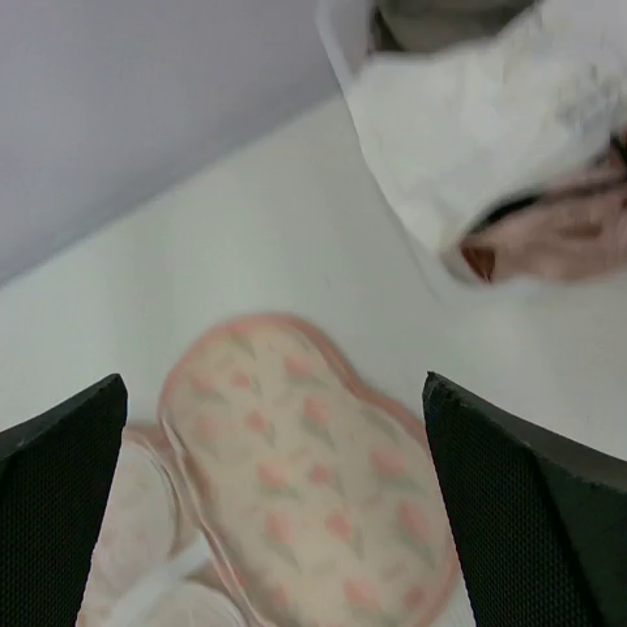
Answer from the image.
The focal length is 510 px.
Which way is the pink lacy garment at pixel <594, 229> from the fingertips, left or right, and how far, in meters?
Something like 0.178 meters to the right.
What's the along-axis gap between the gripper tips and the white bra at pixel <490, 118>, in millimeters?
230 millimeters forward.
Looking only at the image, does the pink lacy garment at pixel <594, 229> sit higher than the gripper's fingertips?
Yes.
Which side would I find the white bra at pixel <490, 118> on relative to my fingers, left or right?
Right, I think.
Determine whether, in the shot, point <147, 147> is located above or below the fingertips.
In the shot, point <147, 147> is above the fingertips.
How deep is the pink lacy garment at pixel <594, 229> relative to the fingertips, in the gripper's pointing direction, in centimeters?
13.5 centimeters forward.
